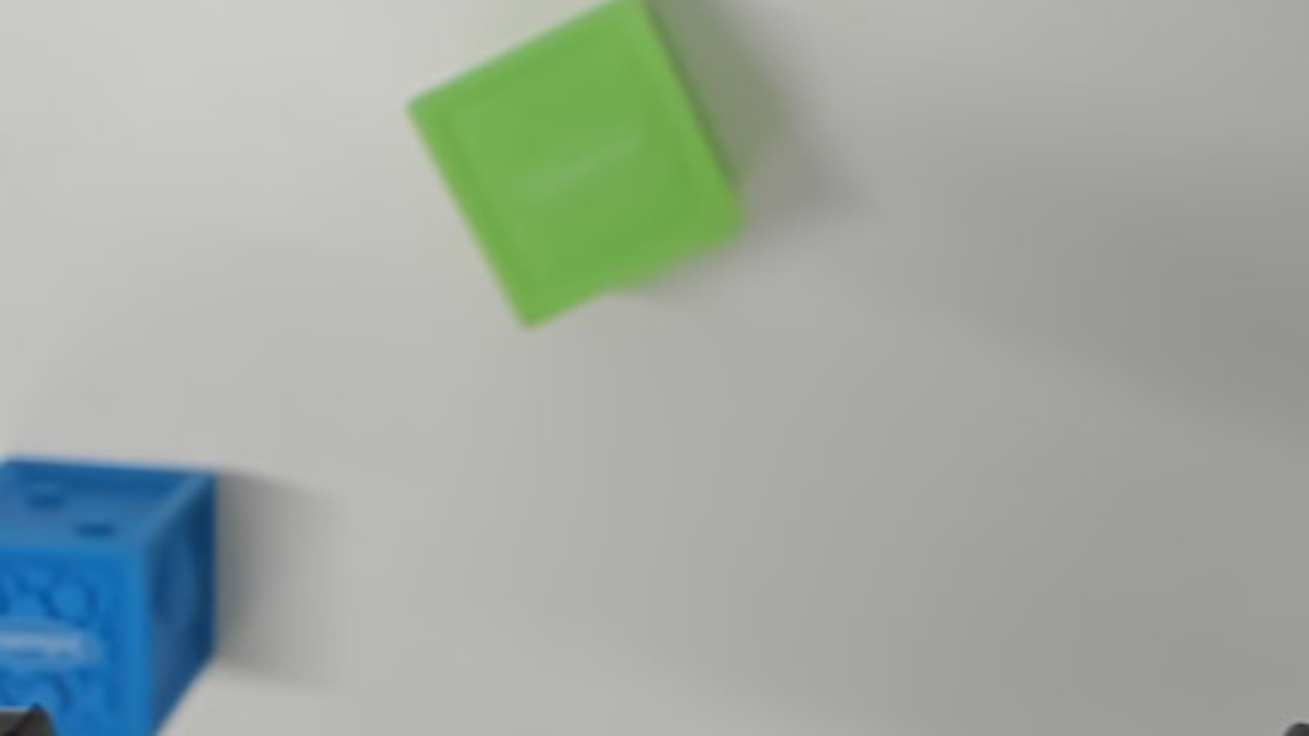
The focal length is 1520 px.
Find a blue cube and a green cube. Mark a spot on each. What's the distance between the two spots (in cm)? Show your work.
Blue cube: at (61, 577), depth ≈ 34.6 cm
Green cube: at (571, 146), depth ≈ 32.2 cm
Difference in the image plane ≈ 15.0 cm
Depth difference = 34.6 - 32.2 = 2.4 cm
Distance = √(difference in the image plane² + depth difference²) = √(15.0² + 2.4²) = 15.2 cm
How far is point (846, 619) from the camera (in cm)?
40.1
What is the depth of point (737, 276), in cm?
38.0
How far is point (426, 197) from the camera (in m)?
0.38
